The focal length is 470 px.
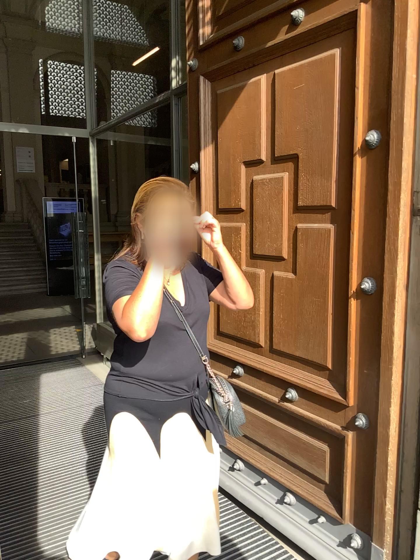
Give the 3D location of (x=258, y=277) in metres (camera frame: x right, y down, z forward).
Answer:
(0.23, 0.02, 2.21)

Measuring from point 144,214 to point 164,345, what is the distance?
0.41 meters

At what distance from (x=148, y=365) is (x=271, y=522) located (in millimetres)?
1220

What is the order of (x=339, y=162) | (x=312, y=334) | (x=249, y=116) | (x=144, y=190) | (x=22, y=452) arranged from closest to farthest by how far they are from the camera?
(x=144, y=190), (x=339, y=162), (x=312, y=334), (x=249, y=116), (x=22, y=452)

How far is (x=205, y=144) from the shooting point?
8.06ft

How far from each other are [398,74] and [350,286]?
2.44ft

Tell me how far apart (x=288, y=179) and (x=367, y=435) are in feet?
3.54

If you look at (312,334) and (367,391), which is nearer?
(367,391)

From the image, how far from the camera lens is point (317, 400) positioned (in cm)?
197

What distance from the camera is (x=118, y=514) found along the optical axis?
4.89 ft

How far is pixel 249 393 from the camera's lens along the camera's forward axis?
235 centimetres

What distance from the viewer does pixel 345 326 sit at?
5.94 feet

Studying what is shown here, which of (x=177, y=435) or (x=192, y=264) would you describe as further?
(x=192, y=264)

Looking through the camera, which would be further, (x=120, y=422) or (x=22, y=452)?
(x=22, y=452)

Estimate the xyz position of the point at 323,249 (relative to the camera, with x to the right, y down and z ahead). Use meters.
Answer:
(0.46, -0.10, 1.87)

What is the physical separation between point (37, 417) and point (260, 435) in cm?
192

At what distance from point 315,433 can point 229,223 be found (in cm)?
107

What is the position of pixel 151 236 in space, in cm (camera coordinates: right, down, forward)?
(-17, -11, 135)

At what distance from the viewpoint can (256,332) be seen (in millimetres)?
2279

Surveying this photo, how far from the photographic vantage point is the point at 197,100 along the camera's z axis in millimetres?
2500

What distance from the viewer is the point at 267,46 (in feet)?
6.62

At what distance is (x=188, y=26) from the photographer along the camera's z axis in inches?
98.5

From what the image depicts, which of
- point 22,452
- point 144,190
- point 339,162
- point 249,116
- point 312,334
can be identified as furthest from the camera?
point 22,452
